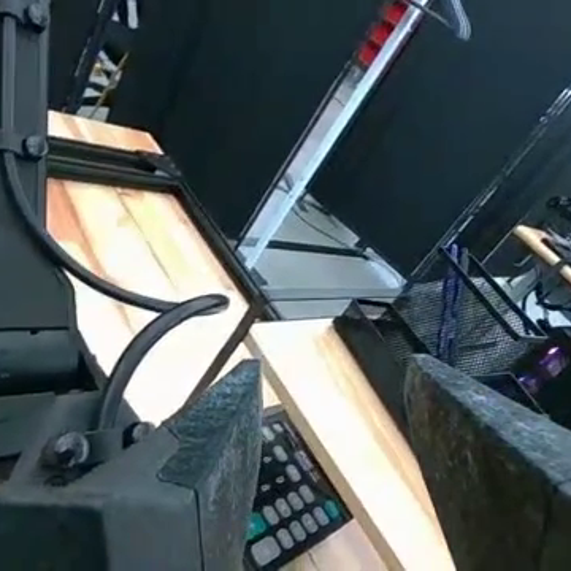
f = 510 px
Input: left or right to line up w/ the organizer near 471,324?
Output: right
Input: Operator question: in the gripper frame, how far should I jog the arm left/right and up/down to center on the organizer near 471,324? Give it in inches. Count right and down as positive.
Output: [5.8, 4.9]
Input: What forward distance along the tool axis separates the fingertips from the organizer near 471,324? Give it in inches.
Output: 11.7
